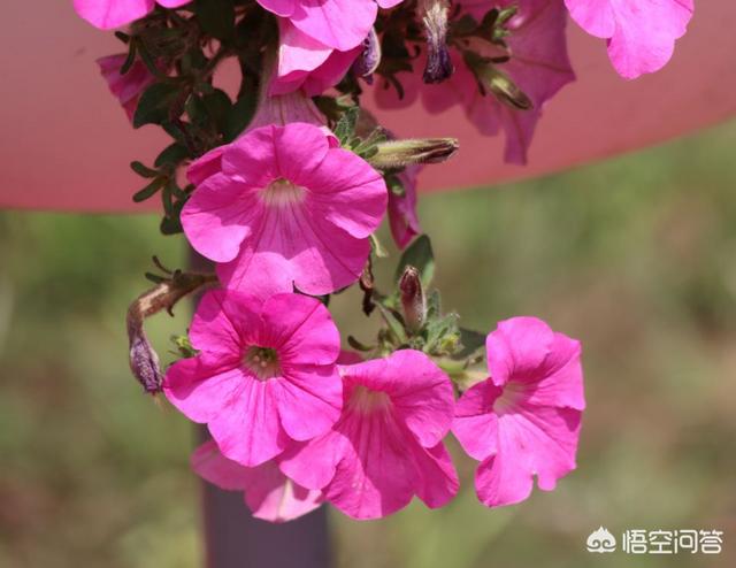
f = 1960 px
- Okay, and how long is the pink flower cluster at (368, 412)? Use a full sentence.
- Measured end to end, the pink flower cluster at (368, 412) is approximately 4.7 inches.
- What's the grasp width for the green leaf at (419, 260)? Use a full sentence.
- The real-world width of the green leaf at (419, 260) is close to 0.5 inches.
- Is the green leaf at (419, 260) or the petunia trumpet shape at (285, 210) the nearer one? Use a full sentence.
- Measured from the camera, the closer of the green leaf at (419, 260) and the petunia trumpet shape at (285, 210) is the petunia trumpet shape.
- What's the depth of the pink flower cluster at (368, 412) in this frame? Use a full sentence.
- The distance from the camera to the pink flower cluster at (368, 412) is 22.6 inches.
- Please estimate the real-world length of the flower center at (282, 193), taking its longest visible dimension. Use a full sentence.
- The real-world length of the flower center at (282, 193) comes to approximately 0.5 inches.
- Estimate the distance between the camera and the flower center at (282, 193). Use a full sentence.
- From the look of it, the flower center at (282, 193) is 22.1 inches from the camera.
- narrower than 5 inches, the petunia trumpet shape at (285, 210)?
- Yes.
